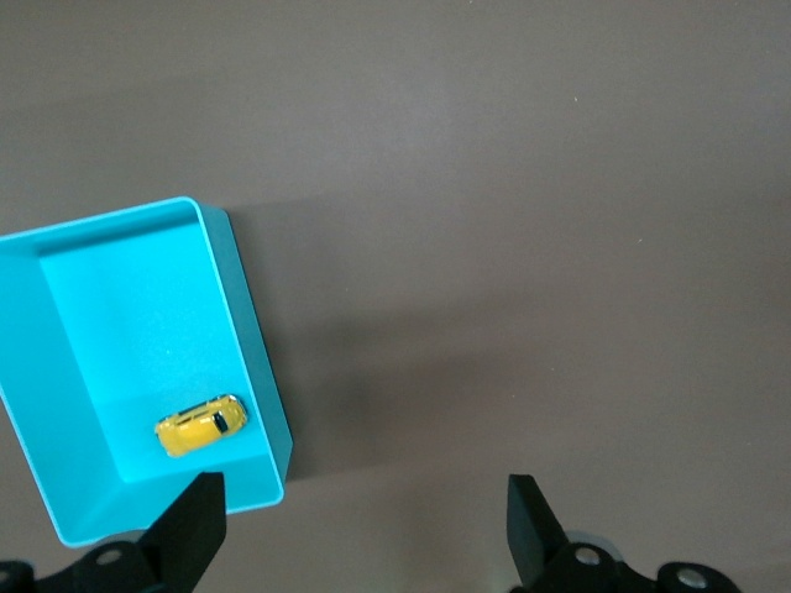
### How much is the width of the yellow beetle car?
~0.045 meters

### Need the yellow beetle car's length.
~0.098 meters

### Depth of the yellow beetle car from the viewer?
~0.525 meters

